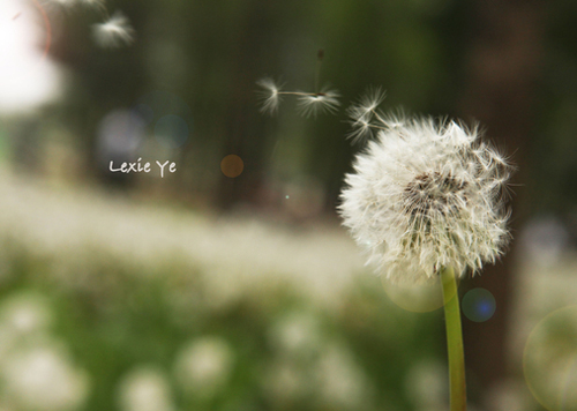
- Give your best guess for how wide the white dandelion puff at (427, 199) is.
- 4.3 cm
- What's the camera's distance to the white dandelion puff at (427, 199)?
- 11.1 cm
